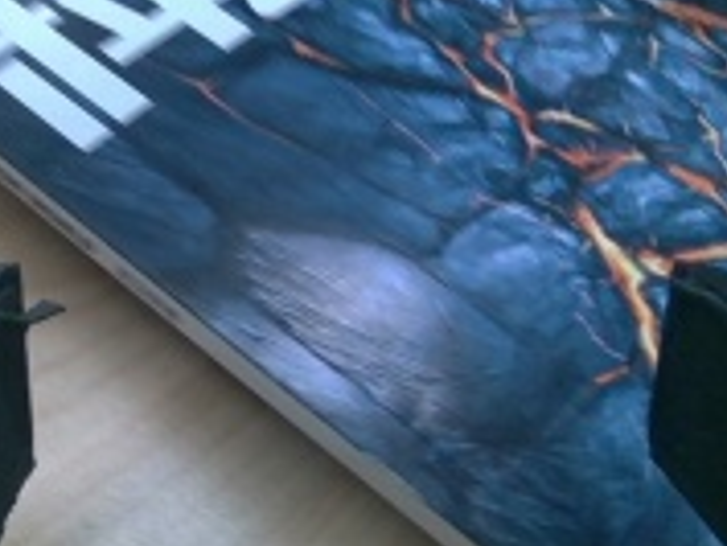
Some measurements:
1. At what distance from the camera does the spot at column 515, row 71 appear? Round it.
6 inches.
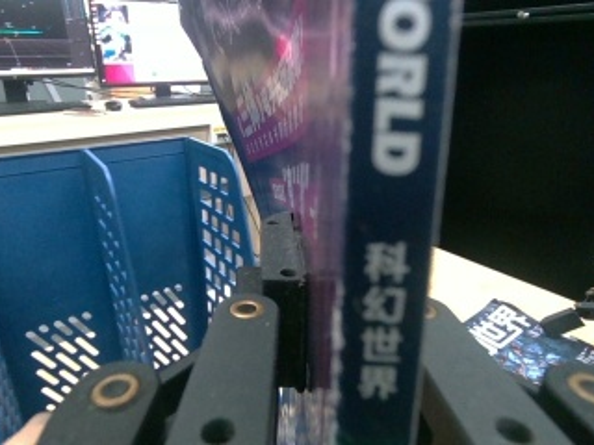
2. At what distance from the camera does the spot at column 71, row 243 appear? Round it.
12 inches.
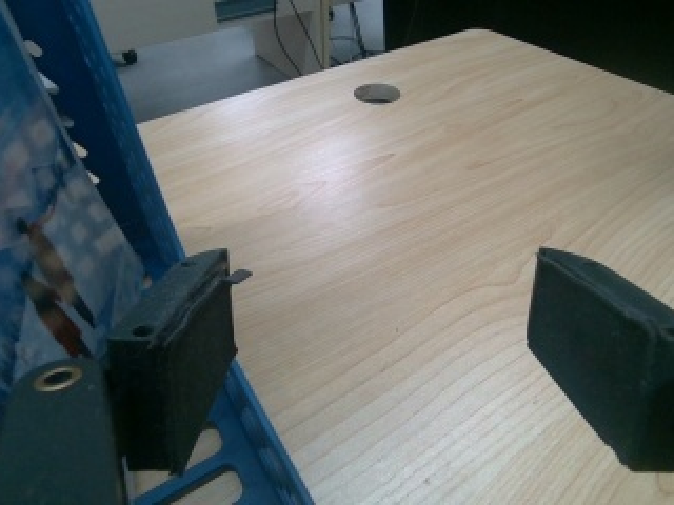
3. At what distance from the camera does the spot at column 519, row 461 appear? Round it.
8 inches.
